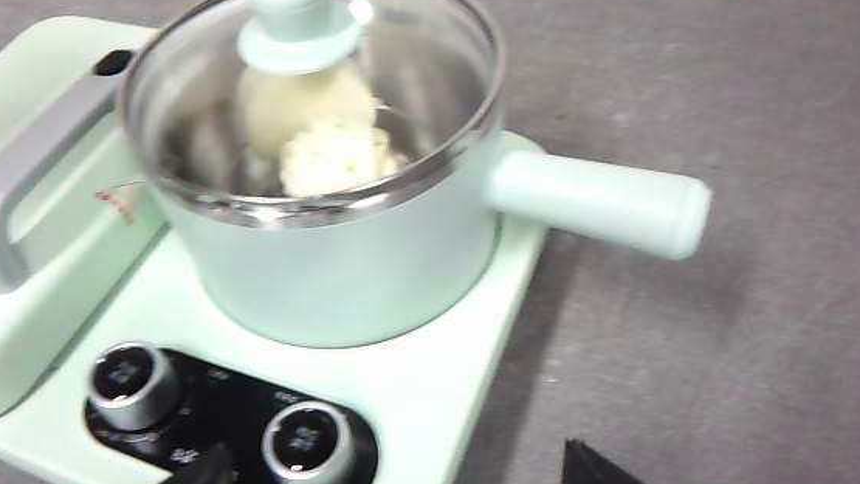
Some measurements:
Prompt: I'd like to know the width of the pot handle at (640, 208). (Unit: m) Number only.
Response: 0.028

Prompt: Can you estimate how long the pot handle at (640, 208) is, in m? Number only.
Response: 0.080

